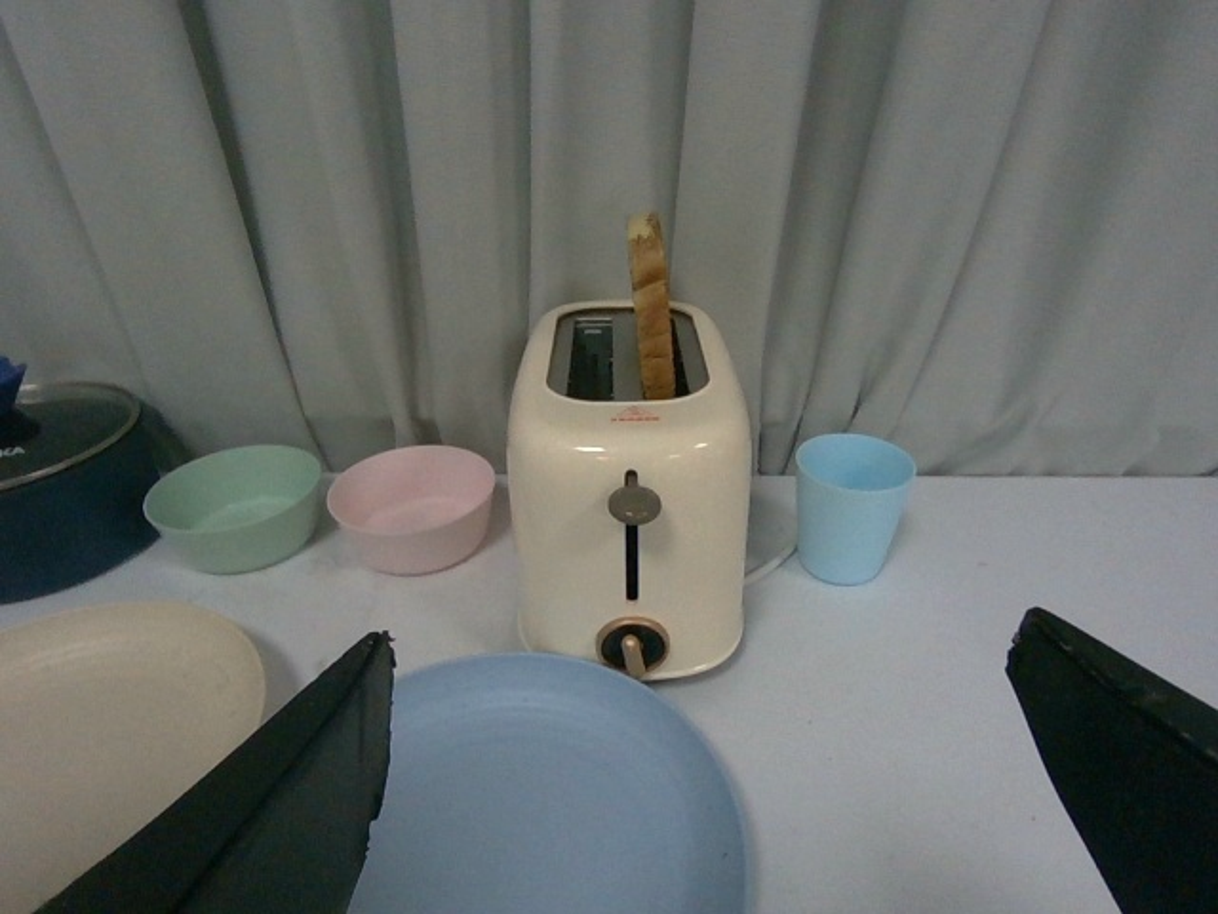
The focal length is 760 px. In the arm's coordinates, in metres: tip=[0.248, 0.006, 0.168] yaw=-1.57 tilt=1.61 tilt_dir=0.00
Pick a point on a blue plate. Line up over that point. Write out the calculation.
Blue plate: at (541, 793)
Where the gripper would land: below the picture
Offset right in the picture ≈ -0.046 m
Offset up in the picture ≈ 0.174 m
Picture right, in the arm's axes = (cos(yaw), sin(yaw)) = (cos(-1.57), sin(-1.57)) = (0.001, -1.000)
Picture up, in the arm's axes = (-sin(yaw), cos(yaw)) = (1.000, 0.001)
Move = offset right · picture right + offset up · picture up = -0.046 · (0.001, -1.000) + 0.174 · (1.000, 0.001) = (0.174, 0.046) m
Target = tip + move = (0.248, 0.006) + (0.174, 0.046) = (0.422, 0.052) m
Length of the move = √(0.174² + 0.046²) = 0.180 m
Lined up before the move (within 0.02 m)? 0.180 ≥ 0.02, so no
